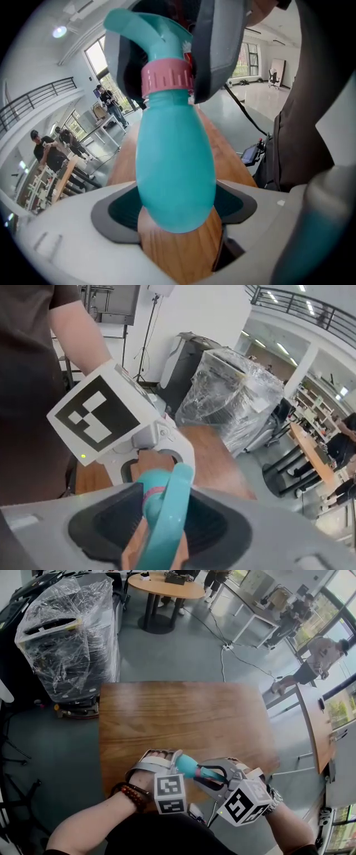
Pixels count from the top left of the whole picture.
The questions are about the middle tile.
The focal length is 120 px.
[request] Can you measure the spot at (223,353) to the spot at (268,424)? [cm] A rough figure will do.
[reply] ~98 cm
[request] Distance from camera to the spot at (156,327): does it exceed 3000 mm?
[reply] nope
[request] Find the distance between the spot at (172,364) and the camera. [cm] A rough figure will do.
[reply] Somewhere near 152 cm.
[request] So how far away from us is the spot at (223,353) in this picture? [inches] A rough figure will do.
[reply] Estimated at 30 in.
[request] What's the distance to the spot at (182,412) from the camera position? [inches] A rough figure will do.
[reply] 44 in, roughly.
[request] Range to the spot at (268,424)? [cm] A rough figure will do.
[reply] It's about 125 cm away.
